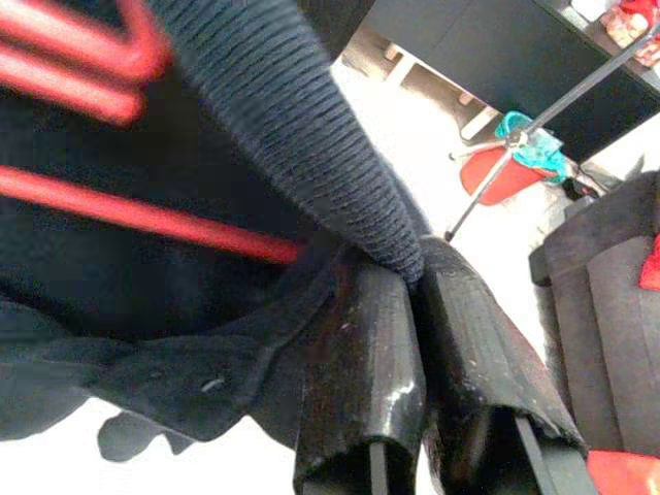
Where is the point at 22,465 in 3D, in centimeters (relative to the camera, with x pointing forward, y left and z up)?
(61.7, 45.8, -33.1)

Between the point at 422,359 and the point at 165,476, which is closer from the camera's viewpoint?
the point at 422,359

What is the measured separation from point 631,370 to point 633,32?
89.9cm

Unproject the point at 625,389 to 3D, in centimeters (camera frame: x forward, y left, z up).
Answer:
(90.5, -64.2, -32.1)

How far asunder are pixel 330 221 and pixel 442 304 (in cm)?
2.2

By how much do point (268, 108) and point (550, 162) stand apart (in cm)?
129.0

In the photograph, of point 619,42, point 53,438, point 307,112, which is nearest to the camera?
point 307,112

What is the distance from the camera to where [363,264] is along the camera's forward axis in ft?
0.233

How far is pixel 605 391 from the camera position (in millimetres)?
939

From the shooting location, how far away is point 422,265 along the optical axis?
0.074m

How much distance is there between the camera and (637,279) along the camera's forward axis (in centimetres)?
95.5

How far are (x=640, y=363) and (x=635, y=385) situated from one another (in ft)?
0.156

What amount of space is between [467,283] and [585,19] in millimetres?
1390

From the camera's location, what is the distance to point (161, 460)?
2.259 feet

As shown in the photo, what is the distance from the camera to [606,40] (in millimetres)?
1124

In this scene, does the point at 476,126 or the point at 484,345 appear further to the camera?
the point at 476,126

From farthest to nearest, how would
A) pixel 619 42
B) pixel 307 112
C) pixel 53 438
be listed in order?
pixel 619 42 → pixel 53 438 → pixel 307 112

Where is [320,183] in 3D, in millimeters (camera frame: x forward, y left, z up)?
(62, 2, 9)

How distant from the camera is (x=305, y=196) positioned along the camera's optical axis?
6.4 cm

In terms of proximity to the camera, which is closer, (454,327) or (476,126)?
(454,327)

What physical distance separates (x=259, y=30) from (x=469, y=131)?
1.490 metres

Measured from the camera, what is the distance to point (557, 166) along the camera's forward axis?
117.1cm

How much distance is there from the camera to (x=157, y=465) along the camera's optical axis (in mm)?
683
